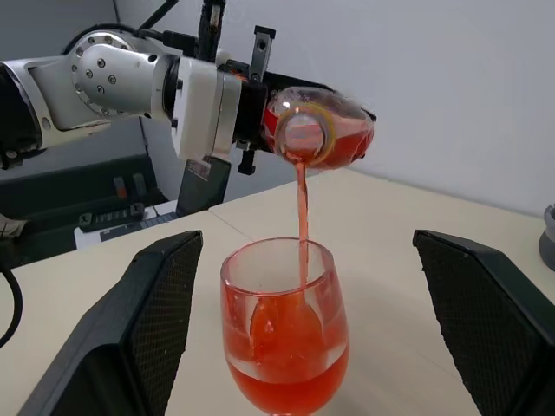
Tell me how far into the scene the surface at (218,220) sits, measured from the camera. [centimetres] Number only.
69

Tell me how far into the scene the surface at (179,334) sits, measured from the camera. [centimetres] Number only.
8

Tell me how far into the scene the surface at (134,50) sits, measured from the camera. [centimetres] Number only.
23

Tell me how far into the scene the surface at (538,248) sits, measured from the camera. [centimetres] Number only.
47

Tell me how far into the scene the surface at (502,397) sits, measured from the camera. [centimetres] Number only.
6

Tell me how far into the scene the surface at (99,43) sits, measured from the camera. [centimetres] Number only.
23

